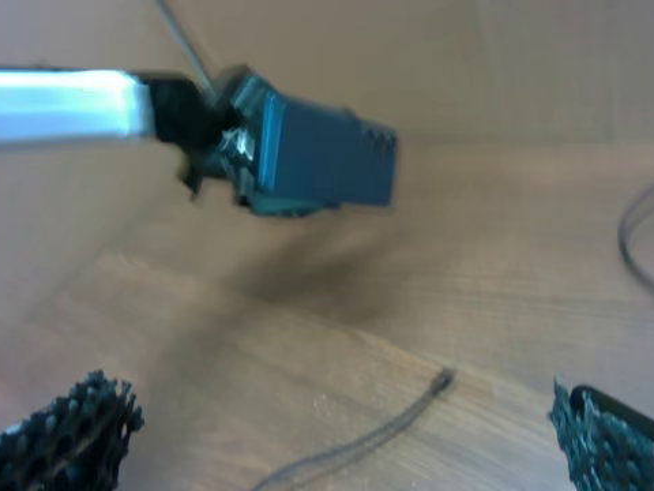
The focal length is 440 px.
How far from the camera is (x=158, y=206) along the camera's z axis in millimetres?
1030

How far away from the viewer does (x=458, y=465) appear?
13.79 inches

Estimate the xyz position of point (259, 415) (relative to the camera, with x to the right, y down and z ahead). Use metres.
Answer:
(-0.071, 0.180, 0.474)

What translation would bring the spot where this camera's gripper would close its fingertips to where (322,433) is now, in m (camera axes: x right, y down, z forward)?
(-0.009, 0.146, 0.332)

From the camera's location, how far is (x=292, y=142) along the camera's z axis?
1.093 feet

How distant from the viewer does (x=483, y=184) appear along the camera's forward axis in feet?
1.971

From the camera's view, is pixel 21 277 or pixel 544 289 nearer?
pixel 544 289

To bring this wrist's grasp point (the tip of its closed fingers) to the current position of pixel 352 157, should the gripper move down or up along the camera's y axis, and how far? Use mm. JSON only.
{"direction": "up", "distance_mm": 109}

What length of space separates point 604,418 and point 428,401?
0.344m

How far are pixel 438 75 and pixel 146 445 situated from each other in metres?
0.622

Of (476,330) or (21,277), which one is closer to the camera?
(476,330)

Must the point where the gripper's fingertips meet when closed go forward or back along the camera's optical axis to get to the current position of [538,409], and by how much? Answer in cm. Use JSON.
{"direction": "forward", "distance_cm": 26.0}

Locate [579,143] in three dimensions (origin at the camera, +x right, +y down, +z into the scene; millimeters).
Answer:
(343, -138, 578)

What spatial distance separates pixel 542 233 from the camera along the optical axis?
1.607 feet

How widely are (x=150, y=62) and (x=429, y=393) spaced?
3.201 feet

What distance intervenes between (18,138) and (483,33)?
0.527m

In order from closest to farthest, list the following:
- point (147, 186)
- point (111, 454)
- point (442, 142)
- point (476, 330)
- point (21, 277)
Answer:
point (111, 454)
point (476, 330)
point (442, 142)
point (21, 277)
point (147, 186)

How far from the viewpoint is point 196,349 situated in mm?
597

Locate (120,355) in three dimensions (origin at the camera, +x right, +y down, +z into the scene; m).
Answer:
(-0.299, 0.160, 0.659)

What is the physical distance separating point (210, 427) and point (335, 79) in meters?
0.600

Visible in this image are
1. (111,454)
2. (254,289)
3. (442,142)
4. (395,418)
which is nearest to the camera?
(111,454)

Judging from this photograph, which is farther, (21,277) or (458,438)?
(21,277)

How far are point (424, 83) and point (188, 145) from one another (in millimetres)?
405

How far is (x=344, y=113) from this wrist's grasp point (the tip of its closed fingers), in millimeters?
305

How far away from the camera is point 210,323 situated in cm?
62.7

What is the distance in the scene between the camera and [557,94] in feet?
1.830

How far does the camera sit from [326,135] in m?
0.353
